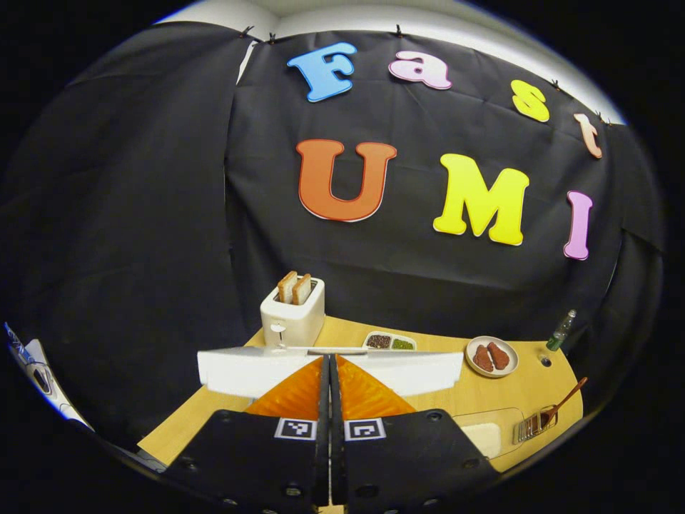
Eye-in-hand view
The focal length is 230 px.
the spot at <472, 407> depth estimate ... 12.5 inches
the white toaster at <292, 318> depth from viewpoint ... 16.7 inches
3D distance between the spot at <382, 283> and the white toaster at <292, 318> ... 13.4 inches
depth of the spot at <272, 294> ... 19.3 inches
the spot at <272, 294> / the spot at <245, 109> distance ... 27.4 inches
depth reading for the spot at <295, 121> ... 23.3 inches
